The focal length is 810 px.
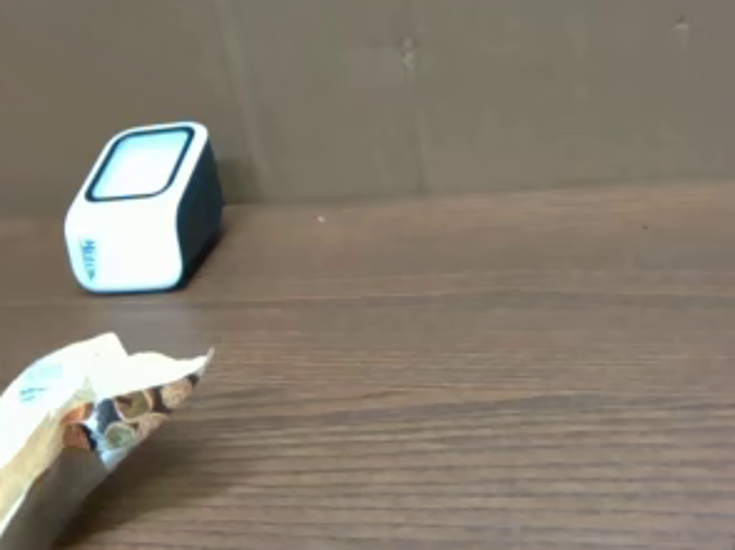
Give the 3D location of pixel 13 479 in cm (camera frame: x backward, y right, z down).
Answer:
(-32.6, -14.2, 8.2)

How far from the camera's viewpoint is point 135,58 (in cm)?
67.0

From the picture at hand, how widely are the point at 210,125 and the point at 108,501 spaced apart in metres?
0.373

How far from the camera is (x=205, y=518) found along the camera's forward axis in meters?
0.372

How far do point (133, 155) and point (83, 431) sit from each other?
1.022ft

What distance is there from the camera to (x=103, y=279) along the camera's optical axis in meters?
0.583

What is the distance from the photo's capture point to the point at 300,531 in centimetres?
35.5

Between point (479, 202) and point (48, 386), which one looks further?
point (479, 202)

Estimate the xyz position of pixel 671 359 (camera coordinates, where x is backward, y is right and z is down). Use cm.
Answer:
(-41.3, 15.3, 4.2)

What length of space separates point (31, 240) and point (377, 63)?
355mm

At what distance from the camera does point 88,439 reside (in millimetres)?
354

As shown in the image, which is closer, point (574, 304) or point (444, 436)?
point (444, 436)

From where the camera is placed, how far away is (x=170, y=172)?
1.923 feet

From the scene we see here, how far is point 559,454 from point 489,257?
0.196 metres

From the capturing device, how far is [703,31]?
540 millimetres

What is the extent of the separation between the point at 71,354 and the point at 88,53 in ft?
1.237

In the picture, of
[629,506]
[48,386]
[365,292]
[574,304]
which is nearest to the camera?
[629,506]

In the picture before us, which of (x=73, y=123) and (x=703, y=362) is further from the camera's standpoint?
(x=73, y=123)

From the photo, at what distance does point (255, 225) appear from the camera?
2.166ft

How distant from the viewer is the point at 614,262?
1.664 feet

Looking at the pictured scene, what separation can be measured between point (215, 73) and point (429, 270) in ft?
0.846

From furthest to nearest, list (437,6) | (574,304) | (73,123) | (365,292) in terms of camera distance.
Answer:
(73,123) > (437,6) > (365,292) > (574,304)

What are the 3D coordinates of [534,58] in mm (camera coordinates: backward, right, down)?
(-578, 120, -157)
